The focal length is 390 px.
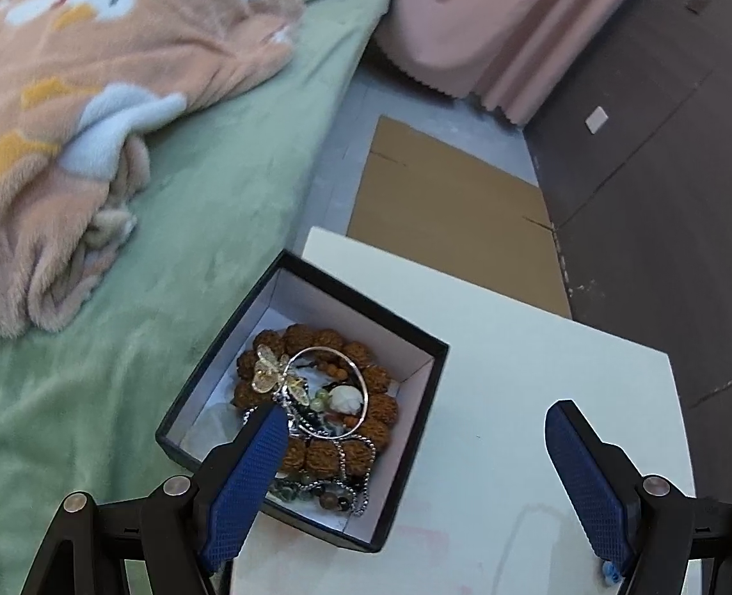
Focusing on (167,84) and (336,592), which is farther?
(167,84)

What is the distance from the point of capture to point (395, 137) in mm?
1206

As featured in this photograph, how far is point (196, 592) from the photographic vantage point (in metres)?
0.05

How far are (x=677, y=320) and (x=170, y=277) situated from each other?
93.2 centimetres

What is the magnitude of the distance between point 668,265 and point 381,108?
3.435 ft

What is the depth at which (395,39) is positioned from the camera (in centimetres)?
120.4

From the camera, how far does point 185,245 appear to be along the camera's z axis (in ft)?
0.83

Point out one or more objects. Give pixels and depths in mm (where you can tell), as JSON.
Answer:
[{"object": "brown bead bracelet", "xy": [379, 411]}, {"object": "black jewelry box", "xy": [411, 430], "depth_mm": 185}, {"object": "green sheet", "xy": [91, 398], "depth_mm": 176}, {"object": "peach blanket", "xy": [59, 110]}, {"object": "white table", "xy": [539, 366], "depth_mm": 304}]

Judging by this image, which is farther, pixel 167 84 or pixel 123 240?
pixel 167 84

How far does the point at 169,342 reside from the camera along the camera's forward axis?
0.21m

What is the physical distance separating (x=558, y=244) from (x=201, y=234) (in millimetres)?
1208

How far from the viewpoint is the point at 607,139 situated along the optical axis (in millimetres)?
1041

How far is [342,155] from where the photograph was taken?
106.6 cm

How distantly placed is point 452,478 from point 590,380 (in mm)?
181

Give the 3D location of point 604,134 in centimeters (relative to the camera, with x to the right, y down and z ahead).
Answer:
(77.9, -55.3, 105.9)

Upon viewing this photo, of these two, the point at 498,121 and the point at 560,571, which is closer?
the point at 560,571

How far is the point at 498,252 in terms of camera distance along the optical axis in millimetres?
1073

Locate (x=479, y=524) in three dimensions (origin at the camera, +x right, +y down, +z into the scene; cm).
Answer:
(6.9, 14.8, 21.7)
